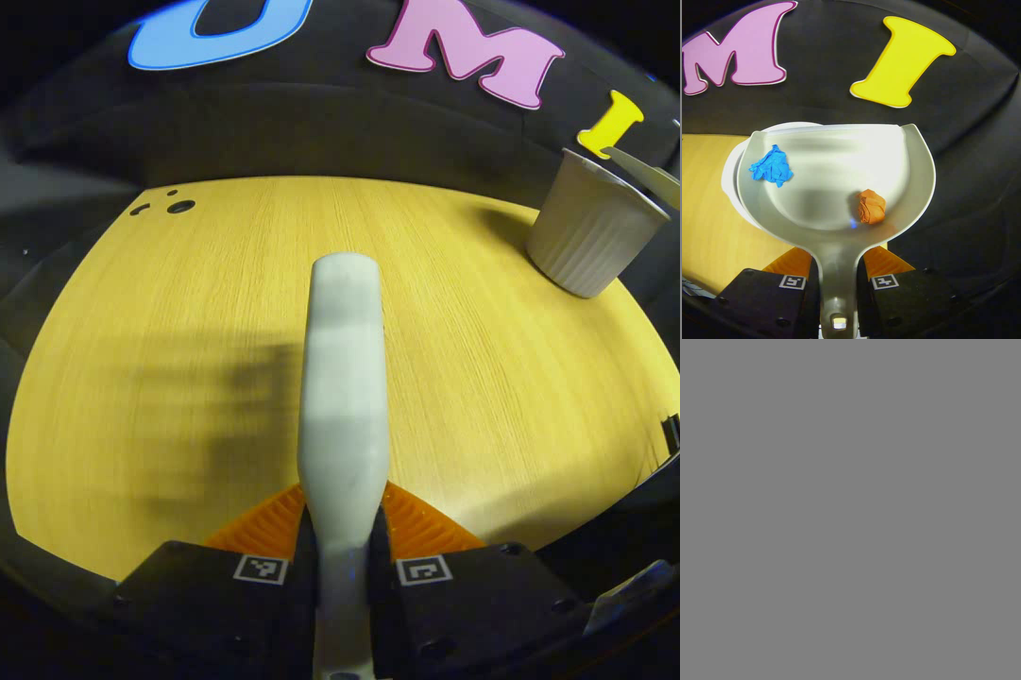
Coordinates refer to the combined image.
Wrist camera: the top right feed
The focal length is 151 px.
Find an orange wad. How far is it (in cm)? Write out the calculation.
Position in the image: (871, 206)
Endpoints: (857, 207), (885, 206)
Size in pixels = sqrt((885 - 857)^2 + (207 - 206)^2) = 28 px
True size: about 2.9 cm
Depth = focal length * true size / size in pixels = 151 * 2.9 / 28 = 15.6 cm
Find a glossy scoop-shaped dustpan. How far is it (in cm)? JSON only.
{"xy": [911, 188], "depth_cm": 14.9}
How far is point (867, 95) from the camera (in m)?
0.29
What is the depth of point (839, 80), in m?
0.27
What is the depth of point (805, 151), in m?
0.18
